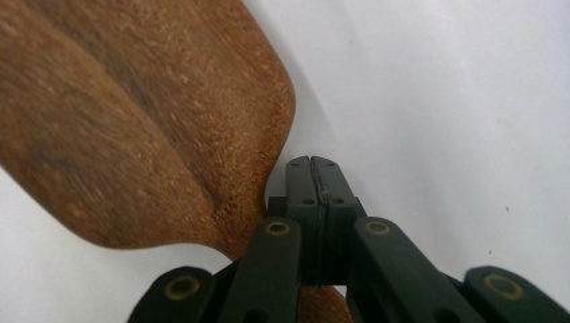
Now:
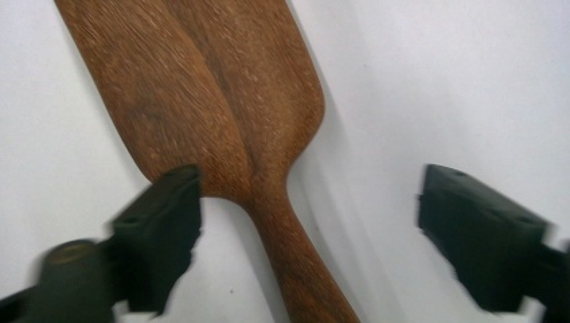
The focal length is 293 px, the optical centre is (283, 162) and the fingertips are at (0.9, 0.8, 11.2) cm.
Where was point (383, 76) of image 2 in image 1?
[375, 52]
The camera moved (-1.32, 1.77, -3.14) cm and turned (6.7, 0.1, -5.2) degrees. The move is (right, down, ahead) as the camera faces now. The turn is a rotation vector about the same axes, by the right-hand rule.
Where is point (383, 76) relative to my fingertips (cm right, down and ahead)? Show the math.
Match in image 1: (375, 52)
Lens distortion: small
Corrected for the turn = (375, 52) rotated by (-6.7, -0.1, 5.2) degrees = (379, 98)
Shift in y = 98 − 76 = 22 px
Pixels from centre = 98 − 162 = -64 px
Depth = (focal length × move down − pixels from centre × move ahead) ÷ shift = (293 × 1.77 − (-64) × (-3.14)) ÷ 22 = (518.61 − 200.96) ÷ 22 = 317.65 ÷ 22 = 14.4 cm
Right of the camera = (x − centre x) × depth ÷ focal length = (383 − 283) × 14.4 ÷ 293 = 4.9 cm
Down from the camera = (y − centre y) × depth ÷ focal length = (76 − 162) × 14.4 ÷ 293 = -4.2 cm
Offset = (right, down, depth) − fingertips = (4.9, -4.2, 14.4) − (0.9, 0.8, 11.2) = (4.0, -5.0, 3.2) cm
Between the fingers? no
